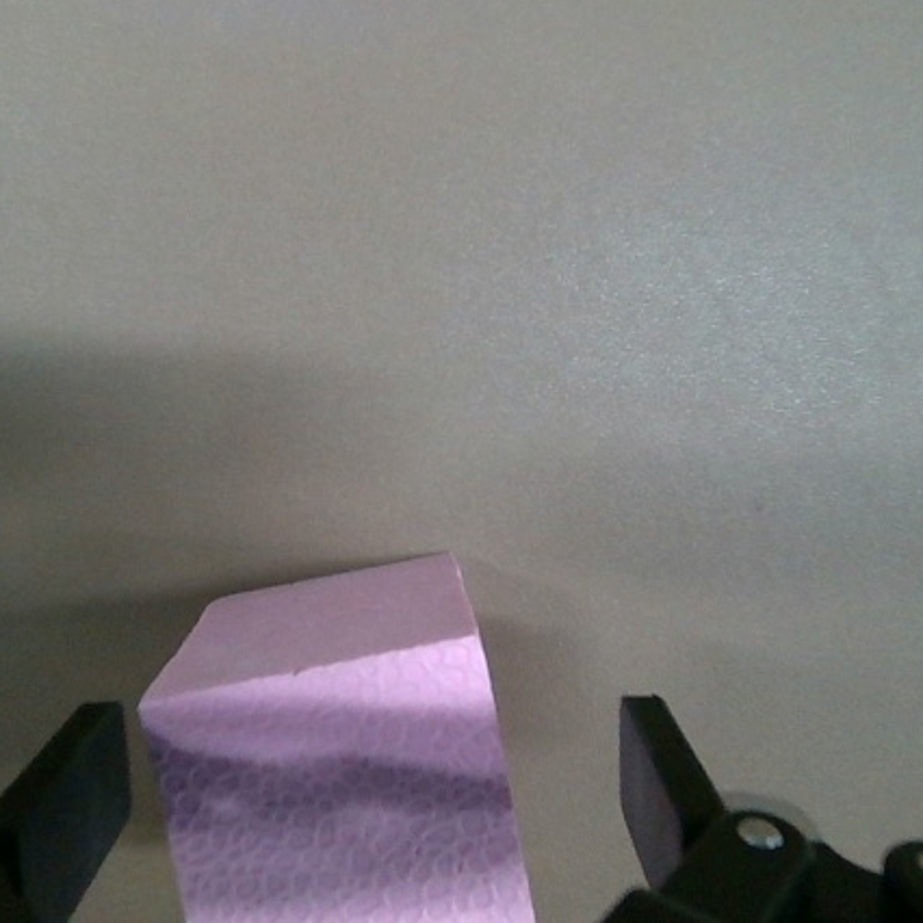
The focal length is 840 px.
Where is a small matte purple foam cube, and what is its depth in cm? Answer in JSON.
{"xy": [323, 726], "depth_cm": 14.5}
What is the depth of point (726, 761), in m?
0.215
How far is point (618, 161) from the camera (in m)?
0.205
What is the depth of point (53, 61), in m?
0.196
